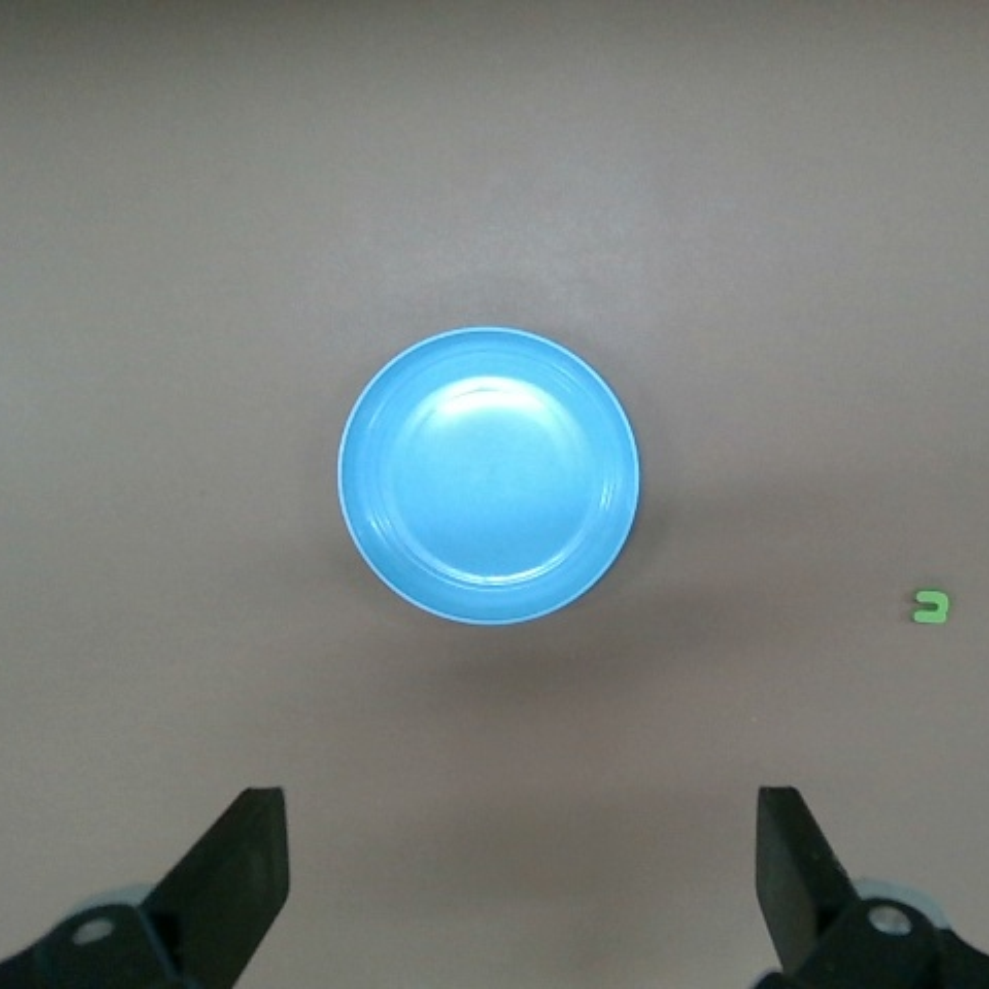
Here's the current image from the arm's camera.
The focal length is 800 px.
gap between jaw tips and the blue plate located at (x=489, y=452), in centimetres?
~39.4 centimetres
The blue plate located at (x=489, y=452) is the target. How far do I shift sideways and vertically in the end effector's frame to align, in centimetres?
left: 4.9 centimetres and up: 6.4 centimetres
